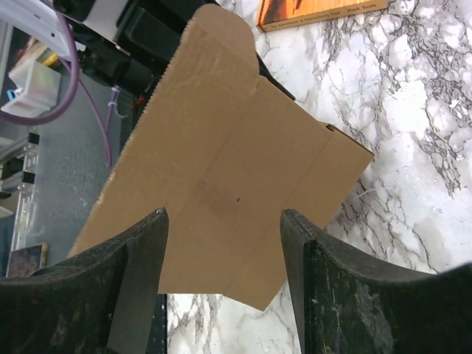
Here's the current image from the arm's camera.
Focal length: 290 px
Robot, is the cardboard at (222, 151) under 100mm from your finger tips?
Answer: yes
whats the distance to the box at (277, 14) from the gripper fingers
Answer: The box at (277, 14) is located 361mm from the end effector's fingertips.
